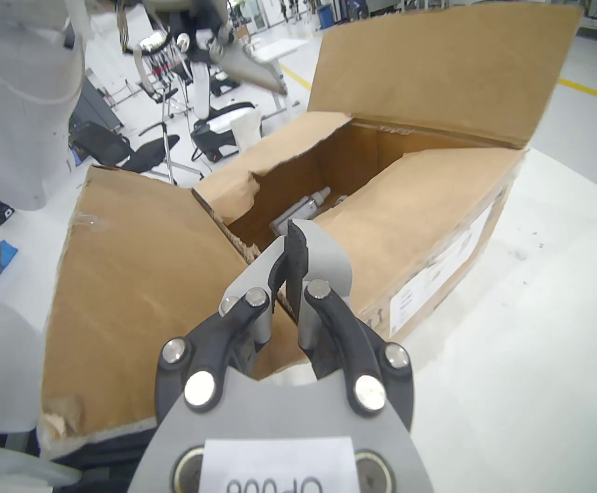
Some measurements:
Is the surface at x=467, y=20 more remote from the camera than the surface at x=231, y=148?
No

the surface at x=500, y=182 vs the surface at x=358, y=325, which is further away
Use a full sentence.
In terms of distance to the camera, between the surface at x=500, y=182 and the surface at x=358, y=325 the larger belongs to the surface at x=500, y=182.

The surface at x=236, y=312 closer than 3 cm to the lens?
No

